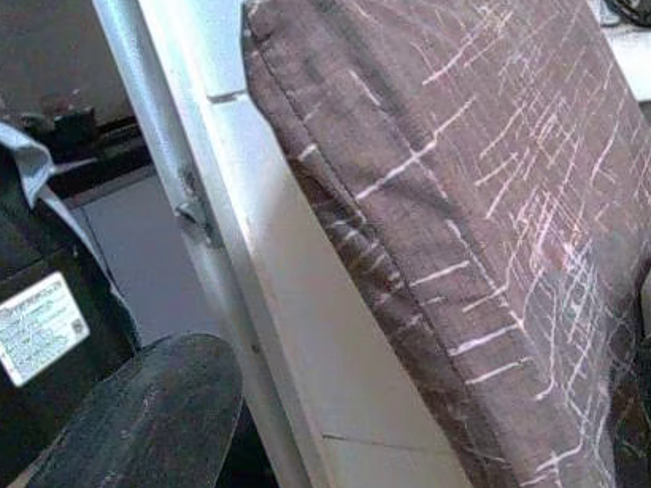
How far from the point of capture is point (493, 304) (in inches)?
9.91

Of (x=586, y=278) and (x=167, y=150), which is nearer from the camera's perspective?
(x=586, y=278)

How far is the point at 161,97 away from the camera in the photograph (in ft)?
1.428

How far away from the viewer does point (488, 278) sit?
0.251 meters

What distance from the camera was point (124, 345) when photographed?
0.442m

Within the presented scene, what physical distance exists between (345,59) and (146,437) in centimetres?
19.4

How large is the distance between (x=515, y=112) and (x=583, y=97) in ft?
0.351

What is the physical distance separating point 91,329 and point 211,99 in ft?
0.544

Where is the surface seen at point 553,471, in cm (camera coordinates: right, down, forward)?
(9.7, 9.7, 26.4)

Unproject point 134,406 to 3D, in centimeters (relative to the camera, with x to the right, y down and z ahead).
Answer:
(-2.1, 1.8, 7.4)

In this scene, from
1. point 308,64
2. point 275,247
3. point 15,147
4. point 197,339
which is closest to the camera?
point 197,339

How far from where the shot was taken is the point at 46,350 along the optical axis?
38.8 cm

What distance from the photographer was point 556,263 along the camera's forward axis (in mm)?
306

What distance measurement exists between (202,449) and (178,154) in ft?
1.274

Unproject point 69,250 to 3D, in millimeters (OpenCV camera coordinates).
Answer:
(-160, 5, 424)

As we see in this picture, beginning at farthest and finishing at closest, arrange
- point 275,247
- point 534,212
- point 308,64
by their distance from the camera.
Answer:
point 275,247, point 534,212, point 308,64

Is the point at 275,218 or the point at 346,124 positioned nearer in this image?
the point at 346,124

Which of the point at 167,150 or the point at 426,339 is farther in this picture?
the point at 167,150

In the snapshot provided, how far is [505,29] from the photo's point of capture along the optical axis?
14.24 inches

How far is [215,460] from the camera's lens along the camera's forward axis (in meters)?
0.091

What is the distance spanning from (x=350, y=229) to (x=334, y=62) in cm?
6.1

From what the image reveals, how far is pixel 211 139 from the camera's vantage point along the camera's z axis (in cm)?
44.9

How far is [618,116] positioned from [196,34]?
281 millimetres
